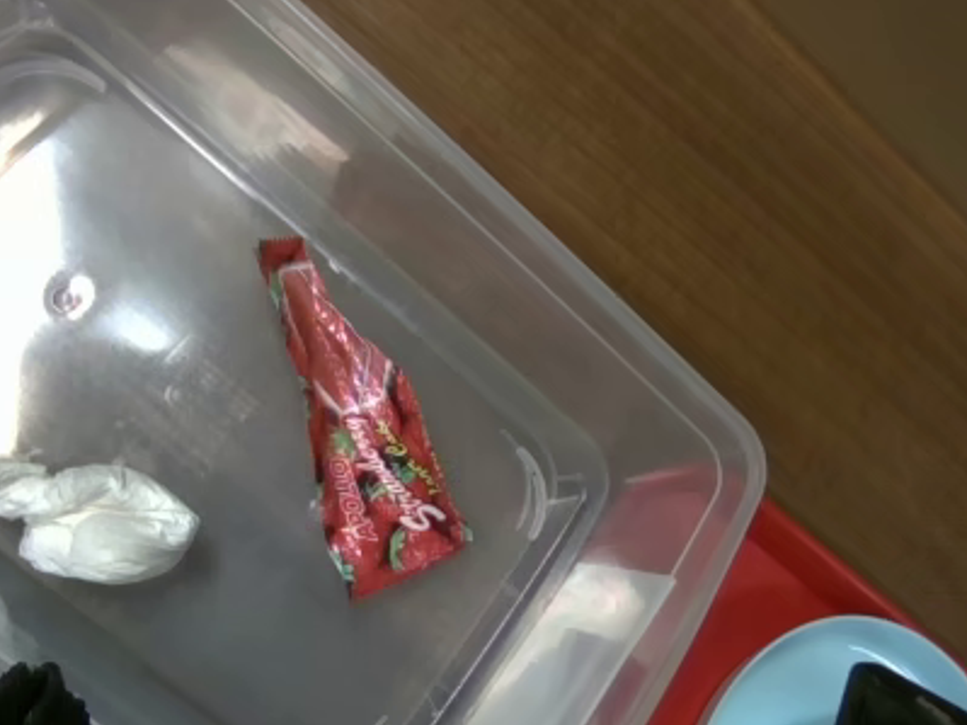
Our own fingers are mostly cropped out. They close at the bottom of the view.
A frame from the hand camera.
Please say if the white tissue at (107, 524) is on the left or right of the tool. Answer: Left.
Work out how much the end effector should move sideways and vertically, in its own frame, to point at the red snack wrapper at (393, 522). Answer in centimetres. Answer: Left by 2.6 cm, down by 9.0 cm.
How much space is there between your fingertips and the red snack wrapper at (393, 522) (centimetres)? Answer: 20.2 cm.
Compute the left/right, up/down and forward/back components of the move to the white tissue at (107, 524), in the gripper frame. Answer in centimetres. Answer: Left by 11.1 cm, down by 6.4 cm, forward by 13.6 cm.
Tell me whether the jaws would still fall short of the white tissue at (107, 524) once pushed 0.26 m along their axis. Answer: Nope.
